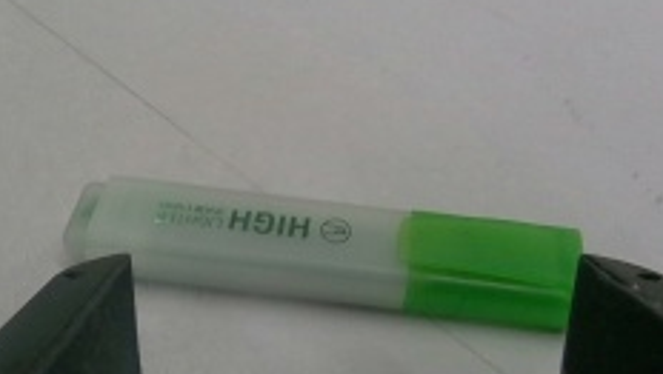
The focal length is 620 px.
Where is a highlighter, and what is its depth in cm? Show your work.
Pixel: (321, 252)
Edges: (315, 300), (328, 201)
Apparent size = √((328 − 315)² + (300 − 201)²) = 100 px
True size ≈ 2.4 cm
Distance from the camera = focal length × true size / apparent size = 620 × 2.4 / 100 = 14.9 cm
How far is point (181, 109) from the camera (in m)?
0.190
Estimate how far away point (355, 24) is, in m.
0.213
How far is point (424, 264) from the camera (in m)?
0.141
